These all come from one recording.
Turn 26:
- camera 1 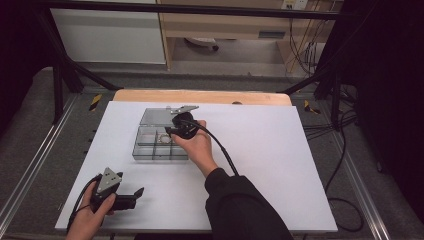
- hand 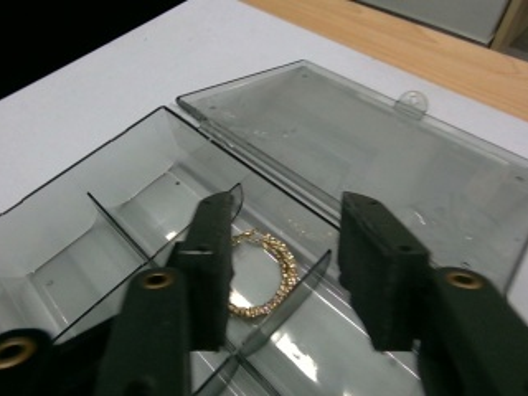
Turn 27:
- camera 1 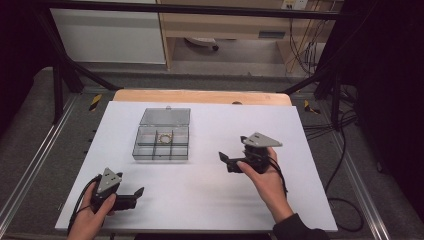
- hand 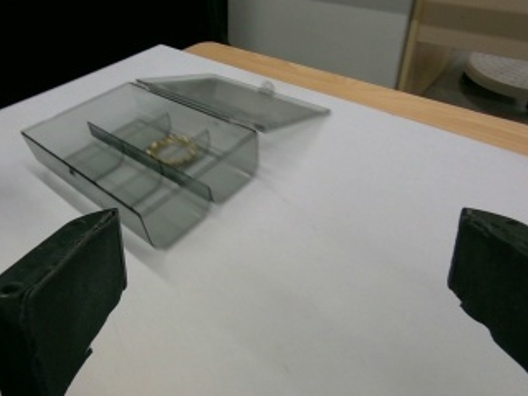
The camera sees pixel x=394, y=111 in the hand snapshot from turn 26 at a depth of 241 millimetres.
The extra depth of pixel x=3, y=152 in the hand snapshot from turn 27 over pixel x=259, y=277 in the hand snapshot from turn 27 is 131 millimetres.
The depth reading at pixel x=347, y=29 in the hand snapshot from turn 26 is 343 millimetres.
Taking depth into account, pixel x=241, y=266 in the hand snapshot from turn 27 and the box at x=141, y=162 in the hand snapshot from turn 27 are 156 millimetres apart.
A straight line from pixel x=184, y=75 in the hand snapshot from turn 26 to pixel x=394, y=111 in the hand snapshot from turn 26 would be 165 millimetres long.
